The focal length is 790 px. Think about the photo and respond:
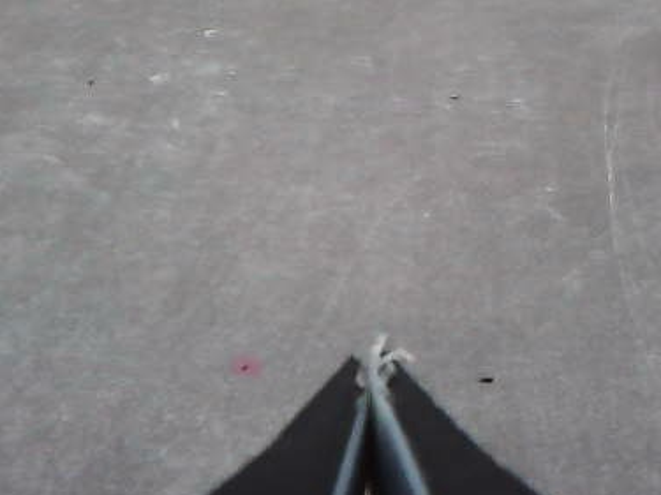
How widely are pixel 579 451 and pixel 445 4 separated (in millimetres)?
441

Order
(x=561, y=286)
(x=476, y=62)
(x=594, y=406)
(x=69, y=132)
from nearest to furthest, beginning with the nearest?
(x=594, y=406), (x=561, y=286), (x=69, y=132), (x=476, y=62)

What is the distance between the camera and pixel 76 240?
0.356m

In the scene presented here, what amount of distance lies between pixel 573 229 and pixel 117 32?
35.0 centimetres

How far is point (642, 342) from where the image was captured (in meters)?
0.307

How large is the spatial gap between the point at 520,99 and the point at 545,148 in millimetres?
62

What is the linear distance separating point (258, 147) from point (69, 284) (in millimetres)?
136

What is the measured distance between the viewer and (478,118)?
18.05 inches

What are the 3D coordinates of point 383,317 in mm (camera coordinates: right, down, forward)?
(21, 28, 317)

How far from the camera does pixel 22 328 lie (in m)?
0.310

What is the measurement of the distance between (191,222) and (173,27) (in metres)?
0.249

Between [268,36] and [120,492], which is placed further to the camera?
[268,36]

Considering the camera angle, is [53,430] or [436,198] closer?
[53,430]

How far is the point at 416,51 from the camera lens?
540mm

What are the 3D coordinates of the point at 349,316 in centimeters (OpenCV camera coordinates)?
(0.8, 2.7, 31.8)

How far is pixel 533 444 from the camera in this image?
267mm

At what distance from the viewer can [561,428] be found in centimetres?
27.2

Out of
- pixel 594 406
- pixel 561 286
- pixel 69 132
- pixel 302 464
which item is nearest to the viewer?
pixel 302 464

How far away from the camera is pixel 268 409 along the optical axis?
0.279 metres

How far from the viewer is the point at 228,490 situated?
0.087m

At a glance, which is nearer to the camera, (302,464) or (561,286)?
(302,464)

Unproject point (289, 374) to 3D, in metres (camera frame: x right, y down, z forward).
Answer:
(-0.015, 0.046, 0.292)

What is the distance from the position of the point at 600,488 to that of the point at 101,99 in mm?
351
